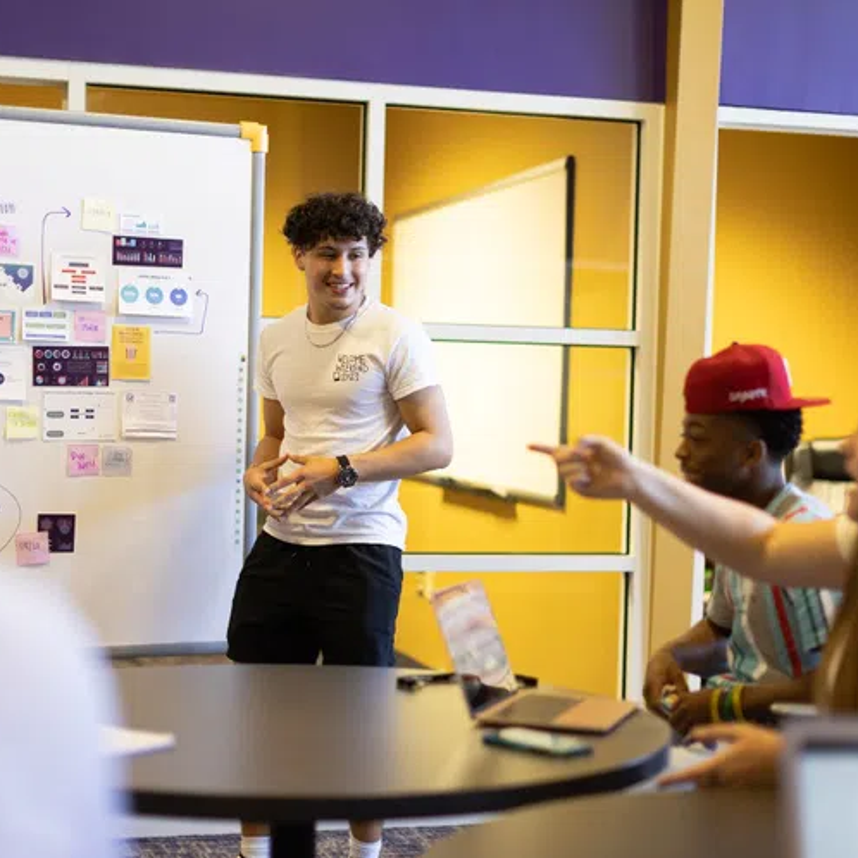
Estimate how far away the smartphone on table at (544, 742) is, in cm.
207.0
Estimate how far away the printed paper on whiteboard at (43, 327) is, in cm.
387.9
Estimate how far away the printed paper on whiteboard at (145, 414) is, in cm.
395.5
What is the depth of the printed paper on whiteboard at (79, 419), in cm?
389.3
